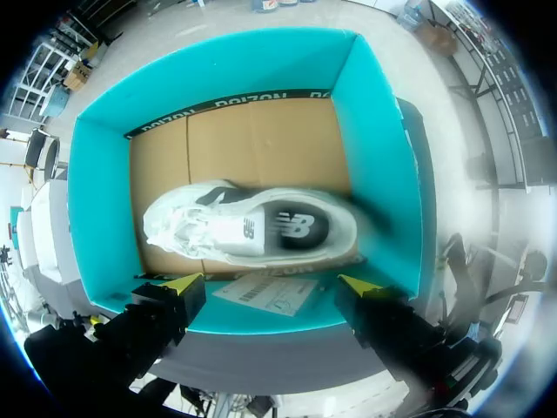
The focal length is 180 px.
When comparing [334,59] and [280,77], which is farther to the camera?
[280,77]

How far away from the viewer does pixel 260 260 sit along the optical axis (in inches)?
7.33

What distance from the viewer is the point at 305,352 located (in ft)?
0.947

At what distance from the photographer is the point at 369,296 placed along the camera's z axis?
70mm

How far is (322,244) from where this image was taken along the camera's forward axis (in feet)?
0.713

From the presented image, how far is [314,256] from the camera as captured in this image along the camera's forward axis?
0.186 meters

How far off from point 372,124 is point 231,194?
18.5 centimetres

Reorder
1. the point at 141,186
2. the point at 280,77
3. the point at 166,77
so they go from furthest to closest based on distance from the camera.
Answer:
the point at 141,186, the point at 280,77, the point at 166,77

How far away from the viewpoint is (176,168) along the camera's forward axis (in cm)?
27.4

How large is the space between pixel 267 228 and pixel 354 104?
0.193 metres

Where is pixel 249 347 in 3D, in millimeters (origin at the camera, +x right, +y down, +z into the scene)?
(-47, 273, 291)

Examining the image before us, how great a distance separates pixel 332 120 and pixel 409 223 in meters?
0.206

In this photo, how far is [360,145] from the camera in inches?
8.25

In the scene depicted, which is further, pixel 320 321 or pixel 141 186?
pixel 141 186

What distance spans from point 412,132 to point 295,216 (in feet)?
1.018

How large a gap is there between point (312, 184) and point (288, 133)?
0.087 meters

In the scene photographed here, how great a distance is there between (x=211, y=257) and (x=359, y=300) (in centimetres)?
15.6

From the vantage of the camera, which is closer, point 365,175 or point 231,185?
point 365,175

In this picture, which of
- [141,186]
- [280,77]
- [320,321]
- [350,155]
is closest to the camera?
[320,321]

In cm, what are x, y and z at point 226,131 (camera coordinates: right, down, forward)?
(-7.4, -12.5, 27.0)

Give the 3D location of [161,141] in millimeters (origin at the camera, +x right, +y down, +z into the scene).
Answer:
(-202, -124, 272)

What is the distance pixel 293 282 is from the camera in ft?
0.699

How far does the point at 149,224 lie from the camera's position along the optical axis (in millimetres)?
225
